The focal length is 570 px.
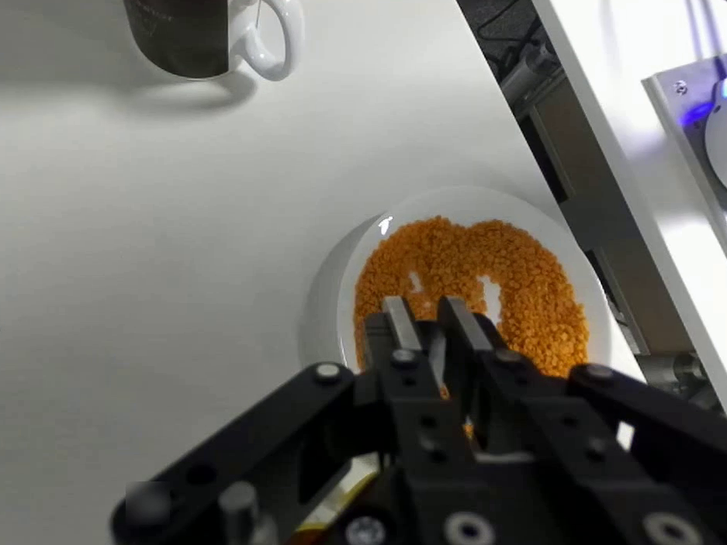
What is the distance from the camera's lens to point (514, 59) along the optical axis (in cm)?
96.8

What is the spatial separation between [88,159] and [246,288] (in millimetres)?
128

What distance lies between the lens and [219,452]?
93 mm

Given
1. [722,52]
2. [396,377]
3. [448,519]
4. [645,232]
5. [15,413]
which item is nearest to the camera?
[448,519]

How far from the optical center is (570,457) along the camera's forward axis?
9.3 cm

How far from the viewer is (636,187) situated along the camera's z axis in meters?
0.654

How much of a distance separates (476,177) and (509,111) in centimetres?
6.3

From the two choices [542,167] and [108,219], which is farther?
[542,167]

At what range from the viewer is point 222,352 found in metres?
0.330

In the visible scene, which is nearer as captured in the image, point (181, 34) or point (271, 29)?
point (181, 34)

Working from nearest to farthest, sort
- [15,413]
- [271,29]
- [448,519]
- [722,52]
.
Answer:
1. [448,519]
2. [15,413]
3. [271,29]
4. [722,52]

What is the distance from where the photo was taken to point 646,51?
0.687 meters

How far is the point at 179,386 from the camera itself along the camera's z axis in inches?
12.58

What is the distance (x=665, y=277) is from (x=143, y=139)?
1.901 ft

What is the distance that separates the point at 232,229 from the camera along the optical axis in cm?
35.0

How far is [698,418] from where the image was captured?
0.374 ft

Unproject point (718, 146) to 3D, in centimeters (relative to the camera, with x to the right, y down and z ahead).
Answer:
(40.0, -14.3, 66.0)

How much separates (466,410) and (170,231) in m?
0.257

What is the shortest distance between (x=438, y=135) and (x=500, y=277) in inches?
4.39

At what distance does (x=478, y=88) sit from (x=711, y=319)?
0.413m

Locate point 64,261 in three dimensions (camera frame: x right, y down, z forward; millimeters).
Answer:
(-178, -6, 322)

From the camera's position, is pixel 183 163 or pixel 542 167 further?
pixel 542 167

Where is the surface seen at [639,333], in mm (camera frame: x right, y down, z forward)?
(463, 103, 975)
